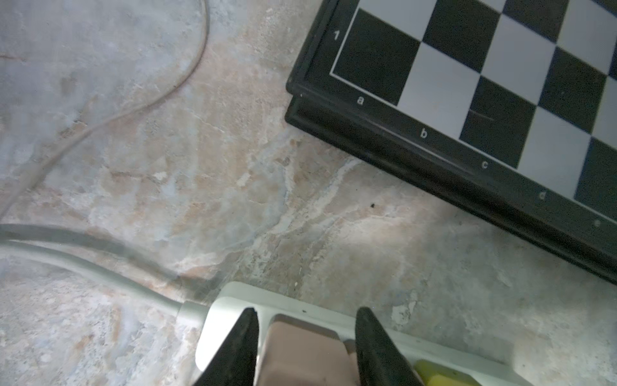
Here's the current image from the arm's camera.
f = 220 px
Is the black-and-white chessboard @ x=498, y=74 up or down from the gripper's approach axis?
Go up.
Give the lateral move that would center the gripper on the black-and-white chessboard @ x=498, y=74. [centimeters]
Estimate: 10.8 cm right.
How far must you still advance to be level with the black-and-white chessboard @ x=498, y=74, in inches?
About 2.9 in.
